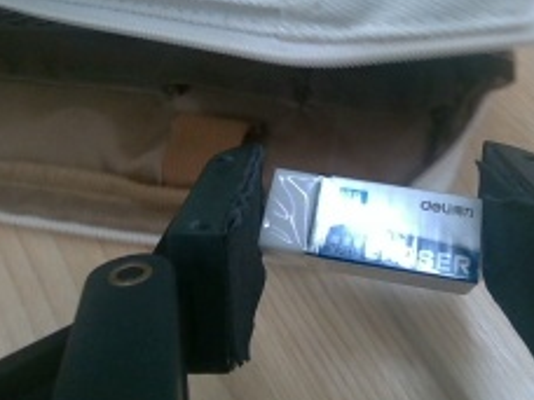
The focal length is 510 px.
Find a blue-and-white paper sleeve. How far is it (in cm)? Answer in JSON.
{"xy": [371, 225], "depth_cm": 8.4}
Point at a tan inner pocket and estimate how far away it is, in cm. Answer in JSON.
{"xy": [31, 122], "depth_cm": 16.9}
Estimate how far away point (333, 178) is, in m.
0.088
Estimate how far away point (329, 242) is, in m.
0.083
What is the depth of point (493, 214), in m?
0.086
